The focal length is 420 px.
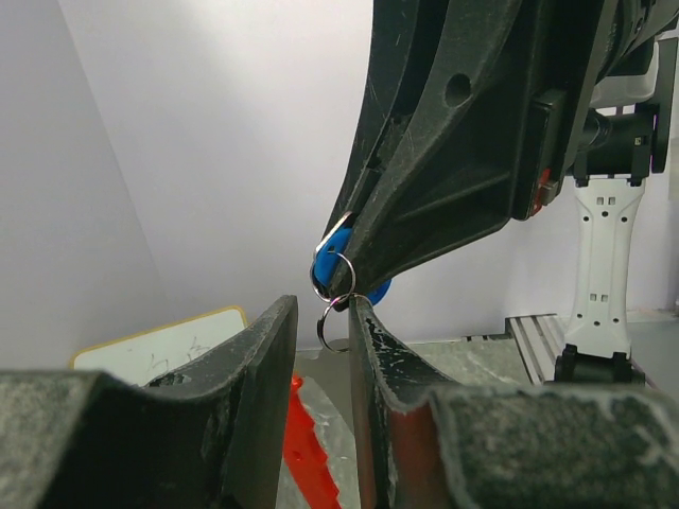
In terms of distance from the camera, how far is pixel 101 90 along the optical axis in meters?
0.75

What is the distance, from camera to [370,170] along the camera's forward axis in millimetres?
136

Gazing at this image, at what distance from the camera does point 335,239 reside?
138 mm

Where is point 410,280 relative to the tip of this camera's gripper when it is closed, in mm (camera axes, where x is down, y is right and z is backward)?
(26, 138, -657)

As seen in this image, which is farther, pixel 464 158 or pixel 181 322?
pixel 181 322

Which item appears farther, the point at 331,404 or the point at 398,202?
the point at 331,404

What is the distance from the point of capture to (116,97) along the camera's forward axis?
2.471 ft

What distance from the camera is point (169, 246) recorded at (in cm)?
86.5

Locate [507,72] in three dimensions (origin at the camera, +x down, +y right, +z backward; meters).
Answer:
(-0.056, 0.051, -0.125)

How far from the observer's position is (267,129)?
0.73 m

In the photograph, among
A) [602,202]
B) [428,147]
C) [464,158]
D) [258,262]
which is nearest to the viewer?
[428,147]

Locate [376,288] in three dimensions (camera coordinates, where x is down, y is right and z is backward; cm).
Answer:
(1.1, 1.4, -15.1)

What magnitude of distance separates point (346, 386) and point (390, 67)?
65.4 centimetres

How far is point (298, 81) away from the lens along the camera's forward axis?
0.69 meters

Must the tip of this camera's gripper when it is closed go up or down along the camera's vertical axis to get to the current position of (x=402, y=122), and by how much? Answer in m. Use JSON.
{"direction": "up", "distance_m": 0.063}

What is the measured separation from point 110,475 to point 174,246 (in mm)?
884

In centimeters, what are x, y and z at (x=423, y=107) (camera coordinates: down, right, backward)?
(-4.5, 2.5, -12.3)

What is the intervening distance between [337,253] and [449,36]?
0.236ft

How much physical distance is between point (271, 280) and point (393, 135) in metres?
0.74

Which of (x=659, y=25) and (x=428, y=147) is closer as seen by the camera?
(x=428, y=147)

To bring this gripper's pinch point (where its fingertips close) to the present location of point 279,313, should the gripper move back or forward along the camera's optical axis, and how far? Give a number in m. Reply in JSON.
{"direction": "back", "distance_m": 0.028}

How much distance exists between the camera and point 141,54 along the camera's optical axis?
715mm

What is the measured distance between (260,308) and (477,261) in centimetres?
45.3

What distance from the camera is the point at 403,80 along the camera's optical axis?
130mm

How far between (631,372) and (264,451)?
49.4cm

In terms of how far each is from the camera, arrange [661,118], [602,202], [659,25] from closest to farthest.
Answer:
[659,25], [661,118], [602,202]

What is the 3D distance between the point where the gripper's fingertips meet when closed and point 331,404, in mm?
581
